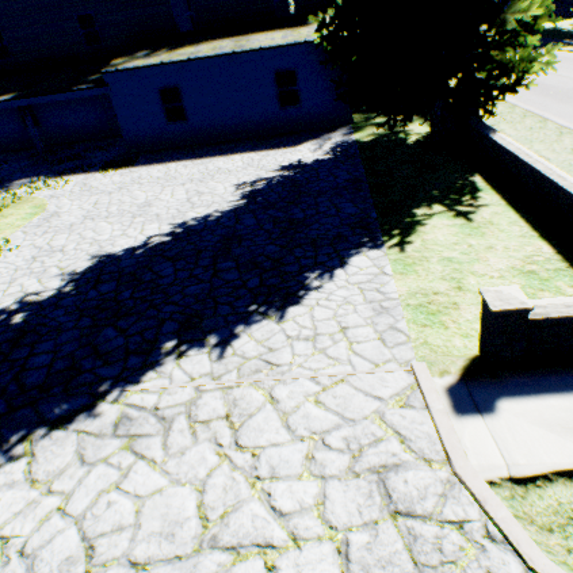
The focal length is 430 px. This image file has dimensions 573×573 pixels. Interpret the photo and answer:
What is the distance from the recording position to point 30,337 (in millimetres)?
7662

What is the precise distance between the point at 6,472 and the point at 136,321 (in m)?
2.84

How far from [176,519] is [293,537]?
1.15m

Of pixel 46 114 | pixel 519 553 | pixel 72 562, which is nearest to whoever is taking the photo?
pixel 519 553

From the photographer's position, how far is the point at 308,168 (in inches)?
533

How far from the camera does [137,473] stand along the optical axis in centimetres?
492

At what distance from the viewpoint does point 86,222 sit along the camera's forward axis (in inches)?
483

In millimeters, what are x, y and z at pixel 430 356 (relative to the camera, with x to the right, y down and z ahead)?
(1901, 905, 5726)

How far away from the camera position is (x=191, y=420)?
5.46 m

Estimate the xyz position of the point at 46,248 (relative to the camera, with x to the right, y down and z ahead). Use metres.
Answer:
(-5.99, -1.00, 11.07)

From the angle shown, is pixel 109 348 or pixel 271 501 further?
pixel 109 348

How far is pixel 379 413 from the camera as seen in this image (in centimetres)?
506

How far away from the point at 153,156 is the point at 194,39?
20.4ft

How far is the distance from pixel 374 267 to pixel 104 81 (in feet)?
53.5

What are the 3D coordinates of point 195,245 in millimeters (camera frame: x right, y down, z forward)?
(-2027, -953, 9828)

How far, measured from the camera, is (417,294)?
6.93 meters

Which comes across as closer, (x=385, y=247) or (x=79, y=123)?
(x=385, y=247)

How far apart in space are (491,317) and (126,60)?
19.4 metres

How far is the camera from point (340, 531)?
13.2ft

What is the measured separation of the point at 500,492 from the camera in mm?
4018

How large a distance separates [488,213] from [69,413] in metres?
8.38

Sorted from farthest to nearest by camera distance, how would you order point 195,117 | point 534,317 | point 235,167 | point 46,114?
point 46,114
point 195,117
point 235,167
point 534,317

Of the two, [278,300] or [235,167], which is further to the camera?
[235,167]
